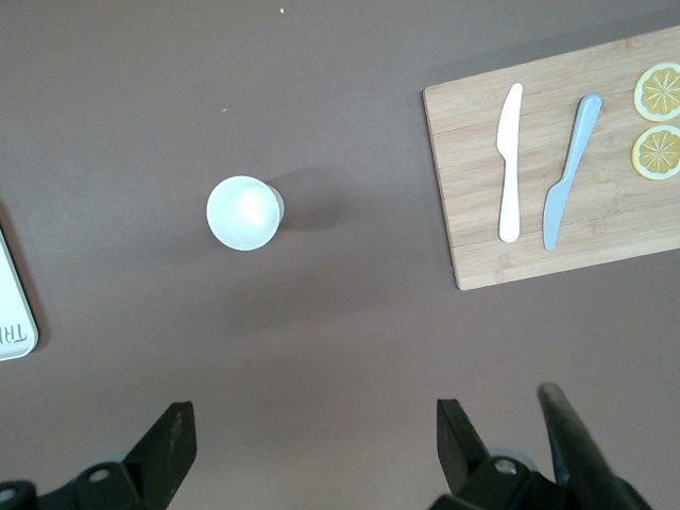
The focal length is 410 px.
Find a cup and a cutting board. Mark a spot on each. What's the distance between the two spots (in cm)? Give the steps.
Cup: pixel (244, 209), depth ≈ 47.5 cm
Cutting board: pixel (622, 215), depth ≈ 46.3 cm
Offset in the image plane ≈ 43.0 cm
Depth offset = 47.5 - 46.3 = 1.2 cm
Distance = sqrt(offset in the image plane^2 + depth offset^2) = sqrt(43.0^2 + 1.2^2) = 43.0 cm
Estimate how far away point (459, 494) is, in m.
0.092
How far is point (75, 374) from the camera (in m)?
0.556
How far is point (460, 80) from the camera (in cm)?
44.3
